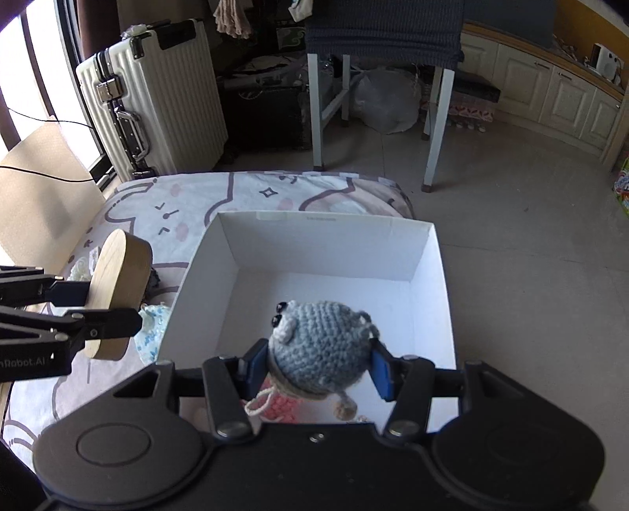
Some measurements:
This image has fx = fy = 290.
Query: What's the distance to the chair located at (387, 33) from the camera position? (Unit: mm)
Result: Seen from the camera, the chair located at (387, 33) lies at a depth of 477 mm.
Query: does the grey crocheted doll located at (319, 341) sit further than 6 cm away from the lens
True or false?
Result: true
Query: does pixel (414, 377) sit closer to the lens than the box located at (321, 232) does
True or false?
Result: true
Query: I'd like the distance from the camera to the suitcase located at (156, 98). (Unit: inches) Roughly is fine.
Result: The suitcase located at (156, 98) lies at roughly 19 in from the camera.
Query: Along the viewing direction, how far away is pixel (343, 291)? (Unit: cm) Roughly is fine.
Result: The estimated depth of pixel (343, 291) from the camera is 40 cm.
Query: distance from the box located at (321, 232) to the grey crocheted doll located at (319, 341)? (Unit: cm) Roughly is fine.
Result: Going straight from the box located at (321, 232) to the grey crocheted doll located at (319, 341) covers 25 cm.
